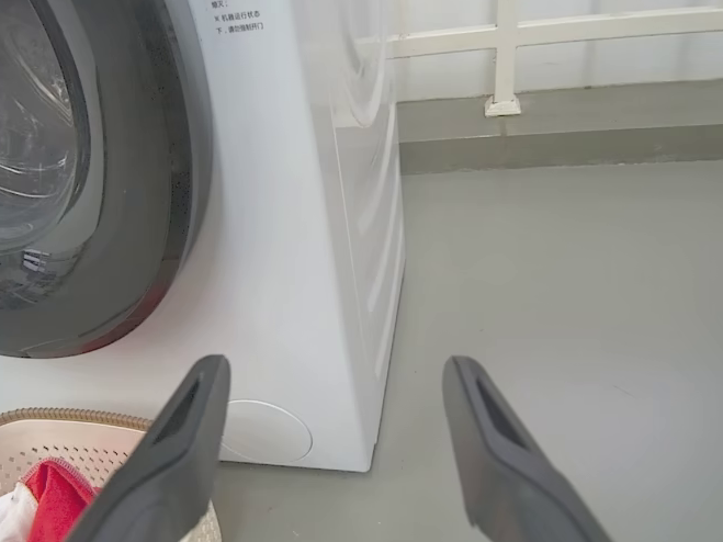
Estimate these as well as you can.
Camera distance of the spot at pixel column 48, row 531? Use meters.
0.399
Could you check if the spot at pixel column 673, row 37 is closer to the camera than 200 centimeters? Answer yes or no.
Yes
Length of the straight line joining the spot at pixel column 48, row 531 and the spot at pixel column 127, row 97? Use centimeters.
34.5
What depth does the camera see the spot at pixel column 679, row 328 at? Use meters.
0.749
